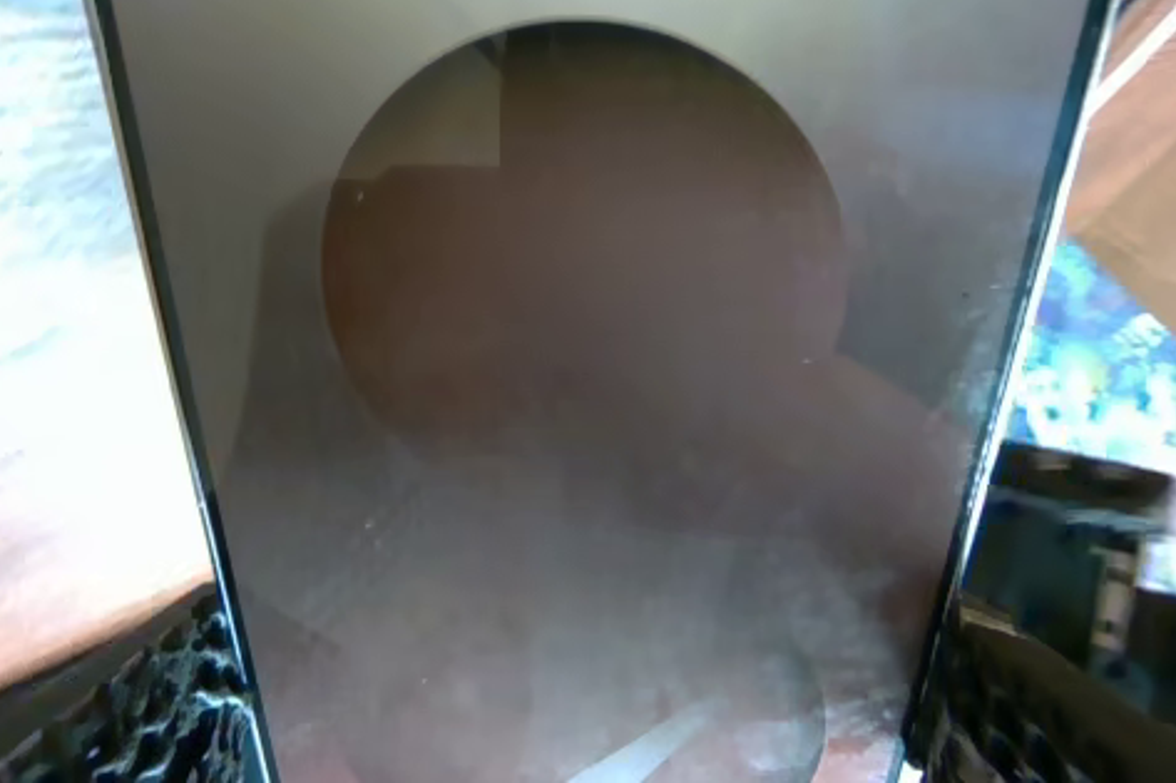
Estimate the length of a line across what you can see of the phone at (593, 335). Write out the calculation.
Physical span ≈ 7.5 cm
Edge pixels: (165, 335), (1020, 335)
Span in the image = 1020 − 165 = 855 px
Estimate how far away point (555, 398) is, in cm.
7.3
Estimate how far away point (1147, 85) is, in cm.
53.8
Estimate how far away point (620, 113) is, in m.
0.062
